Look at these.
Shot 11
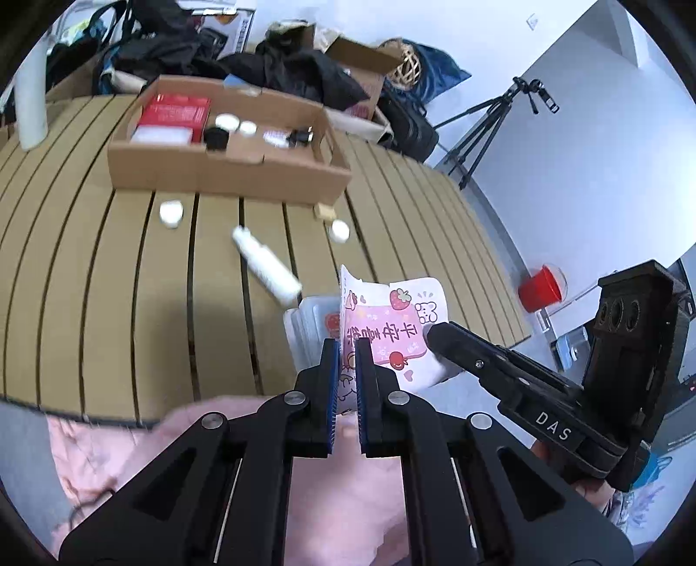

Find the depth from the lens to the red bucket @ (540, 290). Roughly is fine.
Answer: It's 164 cm away.
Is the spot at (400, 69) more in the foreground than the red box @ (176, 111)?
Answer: no
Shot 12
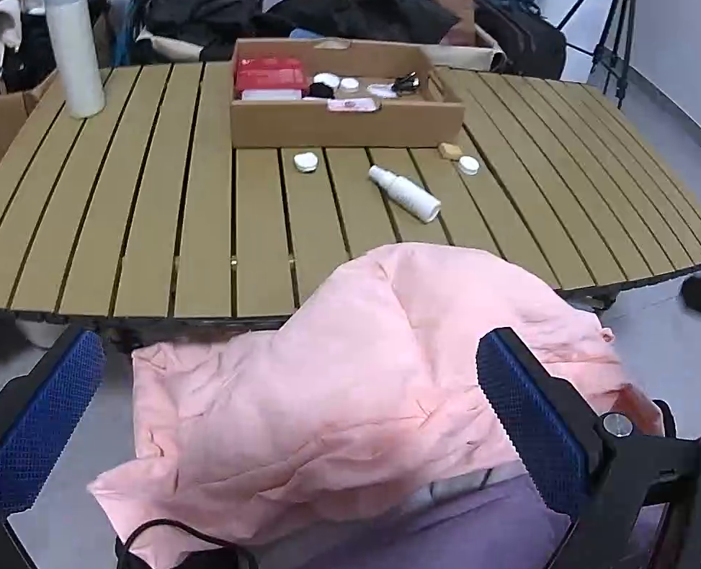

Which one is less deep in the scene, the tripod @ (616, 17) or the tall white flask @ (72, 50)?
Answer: It's the tall white flask.
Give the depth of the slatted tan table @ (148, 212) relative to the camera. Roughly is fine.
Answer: 44 cm.
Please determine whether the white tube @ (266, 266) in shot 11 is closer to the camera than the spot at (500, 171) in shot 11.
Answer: yes
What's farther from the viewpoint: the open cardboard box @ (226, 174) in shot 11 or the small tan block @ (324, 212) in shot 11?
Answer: The small tan block lies farther out.
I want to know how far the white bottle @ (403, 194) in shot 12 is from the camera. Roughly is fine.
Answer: Estimated at 48 cm.
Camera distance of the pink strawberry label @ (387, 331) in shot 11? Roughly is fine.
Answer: Close to 17 cm.
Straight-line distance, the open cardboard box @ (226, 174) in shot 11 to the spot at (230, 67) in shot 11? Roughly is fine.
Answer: They're about 55 cm apart.
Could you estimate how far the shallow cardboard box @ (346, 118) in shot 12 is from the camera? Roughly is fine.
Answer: The camera is 51 cm from the shallow cardboard box @ (346, 118) in shot 12.
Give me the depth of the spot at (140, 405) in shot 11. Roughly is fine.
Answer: 15 cm, roughly.
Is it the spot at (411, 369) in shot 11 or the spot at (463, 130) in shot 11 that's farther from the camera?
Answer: The spot at (463, 130) in shot 11 is further away.
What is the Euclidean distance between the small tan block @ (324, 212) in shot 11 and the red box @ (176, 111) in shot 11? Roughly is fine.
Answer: Estimated: 27 cm.
